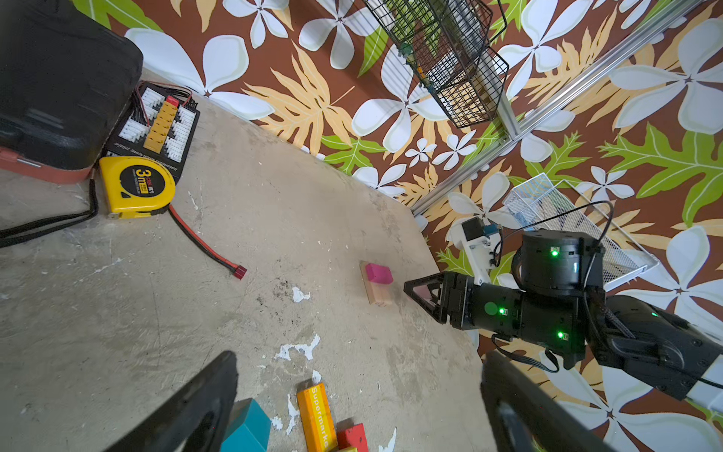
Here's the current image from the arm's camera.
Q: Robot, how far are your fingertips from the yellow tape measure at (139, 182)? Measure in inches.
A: Around 11.1 in to the yellow tape measure at (139, 182).
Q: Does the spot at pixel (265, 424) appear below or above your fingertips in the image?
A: The spot at pixel (265, 424) appears below the fingertips in the image.
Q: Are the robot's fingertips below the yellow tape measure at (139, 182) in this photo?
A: Yes.
